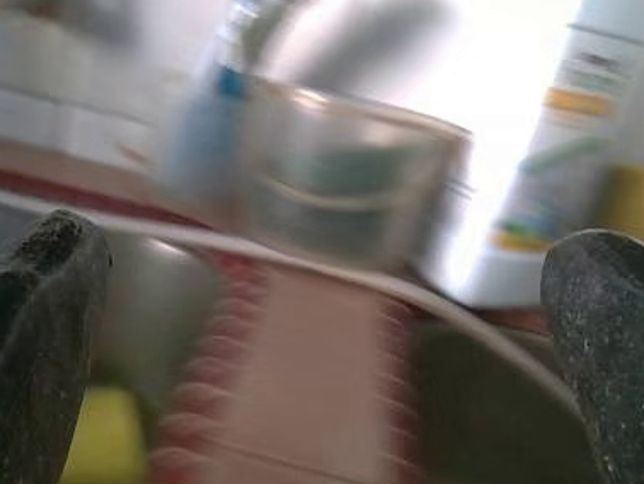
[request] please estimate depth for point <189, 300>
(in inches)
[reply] It's about 15.8 in away.
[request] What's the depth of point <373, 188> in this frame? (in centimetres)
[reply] Somewhere near 37.6 cm.
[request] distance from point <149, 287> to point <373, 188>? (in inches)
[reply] It comes to 6.0 in.
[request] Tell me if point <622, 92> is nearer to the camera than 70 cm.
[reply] Yes.
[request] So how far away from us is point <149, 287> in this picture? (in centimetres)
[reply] 41.6 cm, roughly.
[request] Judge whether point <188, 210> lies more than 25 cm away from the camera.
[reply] Yes.
